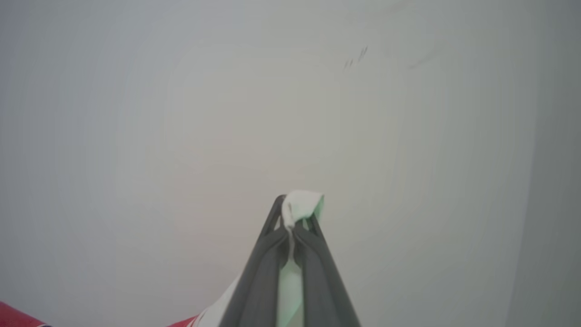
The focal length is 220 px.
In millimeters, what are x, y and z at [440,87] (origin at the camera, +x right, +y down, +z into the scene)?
(191, -95, 283)

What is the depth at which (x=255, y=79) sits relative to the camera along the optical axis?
30.4cm

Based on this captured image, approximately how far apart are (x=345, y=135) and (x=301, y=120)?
63mm

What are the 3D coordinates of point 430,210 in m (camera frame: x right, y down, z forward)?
(0.191, 0.065, 0.304)

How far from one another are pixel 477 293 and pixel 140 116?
1.788 feet

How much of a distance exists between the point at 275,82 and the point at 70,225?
0.454 meters

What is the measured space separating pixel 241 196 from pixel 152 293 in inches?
10.04

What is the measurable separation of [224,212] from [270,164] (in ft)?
0.373

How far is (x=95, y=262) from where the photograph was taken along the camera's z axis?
1.311 feet

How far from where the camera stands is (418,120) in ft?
0.954

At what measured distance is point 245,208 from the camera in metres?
0.341

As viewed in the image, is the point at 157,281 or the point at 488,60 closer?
the point at 488,60

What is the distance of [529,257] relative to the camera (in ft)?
1.006

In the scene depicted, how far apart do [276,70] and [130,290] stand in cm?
45.2

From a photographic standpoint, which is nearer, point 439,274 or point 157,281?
point 439,274

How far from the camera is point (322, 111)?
0.302 meters

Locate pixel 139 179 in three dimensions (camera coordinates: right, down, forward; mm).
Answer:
(-250, 28, 372)

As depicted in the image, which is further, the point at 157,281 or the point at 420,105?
the point at 157,281

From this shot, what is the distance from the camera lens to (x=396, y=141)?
29.7cm

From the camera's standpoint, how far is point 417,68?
28.4 centimetres

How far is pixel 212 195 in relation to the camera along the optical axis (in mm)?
345
